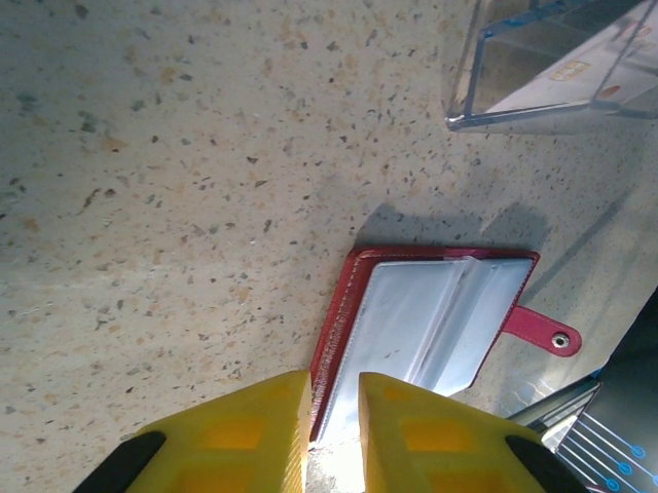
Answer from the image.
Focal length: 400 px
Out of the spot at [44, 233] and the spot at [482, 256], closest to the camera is the spot at [44, 233].
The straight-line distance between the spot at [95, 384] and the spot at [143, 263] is 4.0 cm.
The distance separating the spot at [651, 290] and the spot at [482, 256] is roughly 49.4 cm.
